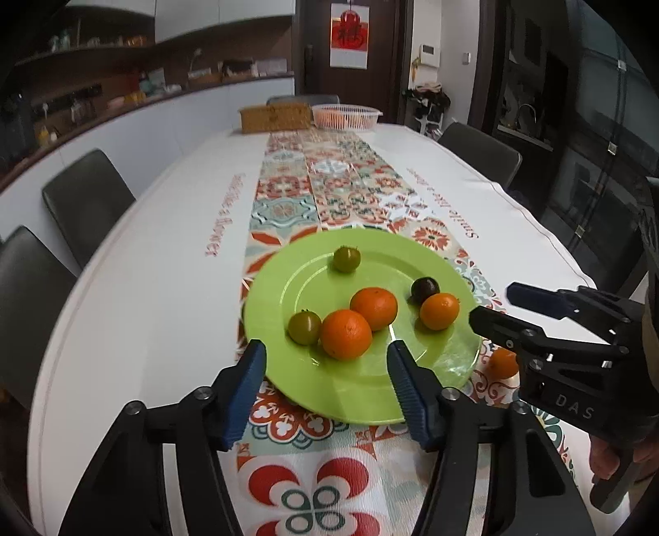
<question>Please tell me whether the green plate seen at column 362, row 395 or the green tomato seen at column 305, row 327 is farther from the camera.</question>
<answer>Farther: the green tomato</answer>
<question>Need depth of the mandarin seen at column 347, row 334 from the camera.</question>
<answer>17.9 centimeters or so.</answer>
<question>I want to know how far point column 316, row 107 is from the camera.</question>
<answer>Roughly 82.4 centimeters from the viewpoint.</answer>
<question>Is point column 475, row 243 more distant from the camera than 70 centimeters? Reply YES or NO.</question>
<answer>NO.</answer>
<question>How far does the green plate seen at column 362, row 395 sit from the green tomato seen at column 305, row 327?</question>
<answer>Somewhere around 6.8 centimeters.</answer>
